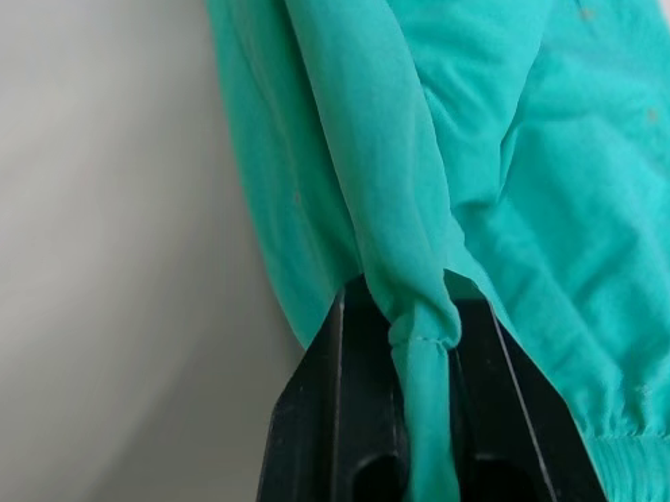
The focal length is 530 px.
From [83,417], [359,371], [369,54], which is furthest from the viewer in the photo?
[83,417]

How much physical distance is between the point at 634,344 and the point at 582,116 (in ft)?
0.300

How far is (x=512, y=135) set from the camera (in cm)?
17.9

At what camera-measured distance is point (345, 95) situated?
87 mm

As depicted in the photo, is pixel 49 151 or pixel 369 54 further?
pixel 49 151

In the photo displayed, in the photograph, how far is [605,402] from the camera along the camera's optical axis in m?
0.135

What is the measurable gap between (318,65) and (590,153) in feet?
0.416

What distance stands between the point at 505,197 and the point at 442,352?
4.77 inches

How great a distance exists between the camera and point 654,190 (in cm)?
19.3

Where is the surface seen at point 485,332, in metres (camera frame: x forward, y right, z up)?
(0.064, 0.019, -0.010)

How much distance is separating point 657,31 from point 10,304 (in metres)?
0.330

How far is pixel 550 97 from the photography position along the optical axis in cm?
19.4

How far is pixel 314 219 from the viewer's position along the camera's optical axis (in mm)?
106

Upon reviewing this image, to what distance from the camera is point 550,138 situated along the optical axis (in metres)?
0.180

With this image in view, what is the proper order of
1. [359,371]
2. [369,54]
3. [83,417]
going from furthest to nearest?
[83,417], [369,54], [359,371]

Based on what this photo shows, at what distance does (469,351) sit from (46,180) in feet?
0.447

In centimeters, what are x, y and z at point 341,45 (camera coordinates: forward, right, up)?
(9.2, 0.1, 3.6)

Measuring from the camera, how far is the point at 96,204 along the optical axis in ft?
0.503

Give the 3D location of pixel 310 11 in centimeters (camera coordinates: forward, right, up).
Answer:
(9.7, -0.5, 4.4)

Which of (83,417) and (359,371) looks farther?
(83,417)

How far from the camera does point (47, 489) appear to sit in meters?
0.116

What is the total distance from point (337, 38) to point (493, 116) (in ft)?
0.307

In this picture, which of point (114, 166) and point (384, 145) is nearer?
point (384, 145)
